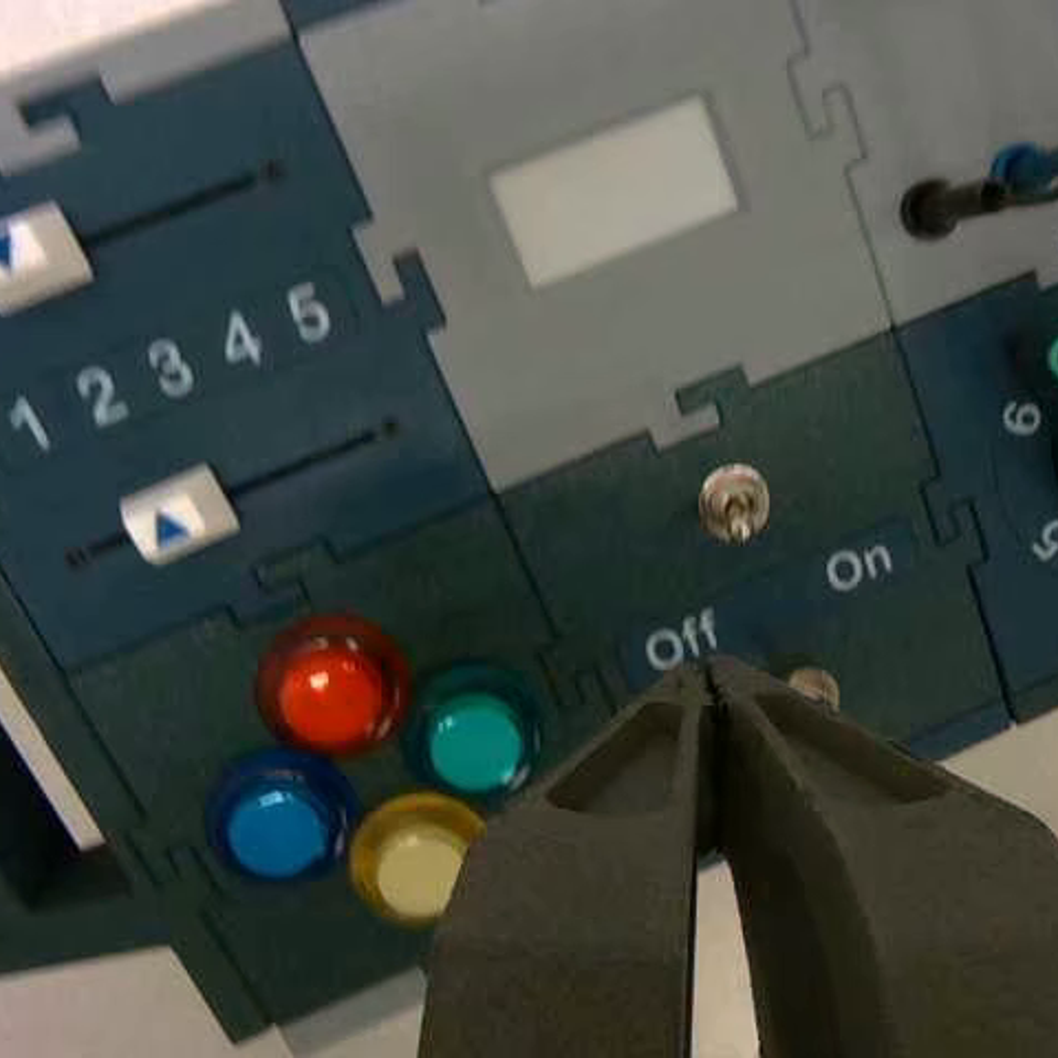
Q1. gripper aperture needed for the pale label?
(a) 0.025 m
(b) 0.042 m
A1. (a) 0.025 m

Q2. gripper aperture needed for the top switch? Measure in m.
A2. 0.017 m.

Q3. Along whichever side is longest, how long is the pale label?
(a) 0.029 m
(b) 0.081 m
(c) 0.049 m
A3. (c) 0.049 m

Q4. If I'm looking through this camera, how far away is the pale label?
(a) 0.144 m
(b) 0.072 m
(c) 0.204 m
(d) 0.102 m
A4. (c) 0.204 m

